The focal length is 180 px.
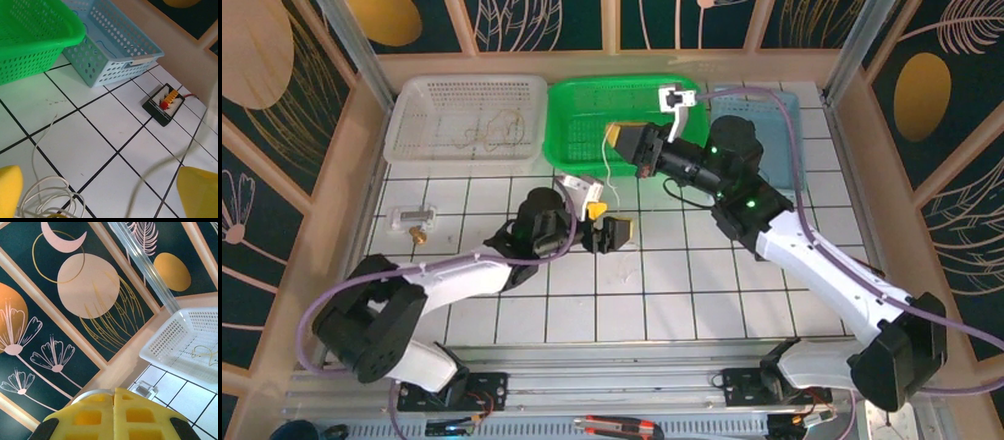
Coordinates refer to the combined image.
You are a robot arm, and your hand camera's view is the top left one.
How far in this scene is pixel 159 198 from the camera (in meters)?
0.283

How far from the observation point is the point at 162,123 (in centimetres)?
39.9

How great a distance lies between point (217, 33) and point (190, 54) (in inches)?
3.50

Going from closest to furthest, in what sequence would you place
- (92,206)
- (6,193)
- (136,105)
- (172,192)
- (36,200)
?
(6,193), (36,200), (92,206), (172,192), (136,105)

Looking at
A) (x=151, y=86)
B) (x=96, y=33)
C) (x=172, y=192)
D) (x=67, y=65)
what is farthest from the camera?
(x=96, y=33)

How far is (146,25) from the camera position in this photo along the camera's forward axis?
648mm

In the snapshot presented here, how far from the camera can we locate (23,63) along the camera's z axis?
243 mm

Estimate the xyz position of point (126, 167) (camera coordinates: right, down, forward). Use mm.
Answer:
(28, 94, 288)

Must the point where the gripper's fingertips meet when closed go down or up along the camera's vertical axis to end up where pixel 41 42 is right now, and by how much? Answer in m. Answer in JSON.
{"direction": "up", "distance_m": 0.117}

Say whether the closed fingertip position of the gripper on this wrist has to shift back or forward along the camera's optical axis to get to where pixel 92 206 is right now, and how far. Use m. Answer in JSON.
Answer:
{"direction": "forward", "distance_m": 0.131}

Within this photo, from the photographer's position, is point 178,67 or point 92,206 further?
point 178,67

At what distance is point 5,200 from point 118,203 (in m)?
0.202

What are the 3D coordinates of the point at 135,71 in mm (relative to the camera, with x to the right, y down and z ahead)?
(62, -91, 435)

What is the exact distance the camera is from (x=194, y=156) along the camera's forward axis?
0.390 m

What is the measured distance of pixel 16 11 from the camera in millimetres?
354

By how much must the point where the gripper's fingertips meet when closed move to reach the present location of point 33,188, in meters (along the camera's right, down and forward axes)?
(-0.084, 0.059, 0.111)

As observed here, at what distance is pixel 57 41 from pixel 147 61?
0.724 feet

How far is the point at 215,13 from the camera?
1.756 ft

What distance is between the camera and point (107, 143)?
0.981ft

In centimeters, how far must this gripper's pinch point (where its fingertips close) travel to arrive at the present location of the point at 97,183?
16.9

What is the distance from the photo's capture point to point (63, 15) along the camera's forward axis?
0.309 meters

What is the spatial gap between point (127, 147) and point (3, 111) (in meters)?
0.206

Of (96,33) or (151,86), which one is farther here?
(96,33)

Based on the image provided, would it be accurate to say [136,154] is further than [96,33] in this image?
No

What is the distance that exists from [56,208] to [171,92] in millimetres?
372

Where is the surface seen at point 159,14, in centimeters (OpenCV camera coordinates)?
(16.9, -31.7, 61.2)

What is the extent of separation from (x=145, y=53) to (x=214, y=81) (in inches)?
10.85
